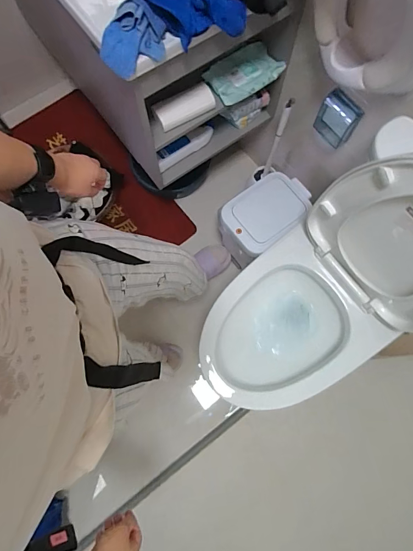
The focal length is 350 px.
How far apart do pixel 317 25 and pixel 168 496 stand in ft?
4.750

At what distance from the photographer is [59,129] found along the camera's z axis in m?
1.329

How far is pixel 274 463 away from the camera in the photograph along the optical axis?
1303 mm

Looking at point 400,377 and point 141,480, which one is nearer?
point 141,480

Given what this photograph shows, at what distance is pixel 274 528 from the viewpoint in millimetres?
1171

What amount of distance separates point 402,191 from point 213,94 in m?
0.542

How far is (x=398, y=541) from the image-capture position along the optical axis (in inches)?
45.59

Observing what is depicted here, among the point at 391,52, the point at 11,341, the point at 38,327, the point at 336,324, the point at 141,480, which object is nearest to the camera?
the point at 11,341

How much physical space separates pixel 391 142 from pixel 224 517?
124.8 centimetres

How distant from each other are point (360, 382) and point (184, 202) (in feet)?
3.160

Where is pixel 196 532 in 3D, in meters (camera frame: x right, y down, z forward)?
(-0.033, 0.836, 1.182)

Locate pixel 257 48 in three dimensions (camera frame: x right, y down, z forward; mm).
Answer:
(136, -610, 901)

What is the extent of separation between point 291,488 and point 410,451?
1.429 feet

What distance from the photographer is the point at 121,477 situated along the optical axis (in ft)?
3.663

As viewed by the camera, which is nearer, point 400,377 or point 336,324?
point 336,324

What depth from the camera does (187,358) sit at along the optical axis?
49.99 inches

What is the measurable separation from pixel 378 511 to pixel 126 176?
1.460 metres

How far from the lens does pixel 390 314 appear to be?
822 mm

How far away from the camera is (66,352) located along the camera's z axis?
30.5 cm

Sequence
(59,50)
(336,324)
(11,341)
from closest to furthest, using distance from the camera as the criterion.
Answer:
(11,341)
(336,324)
(59,50)

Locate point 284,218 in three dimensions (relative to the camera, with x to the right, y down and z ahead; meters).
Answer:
(0.227, -0.172, 1.006)

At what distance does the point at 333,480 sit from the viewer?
127.7 centimetres

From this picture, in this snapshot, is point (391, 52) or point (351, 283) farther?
point (351, 283)
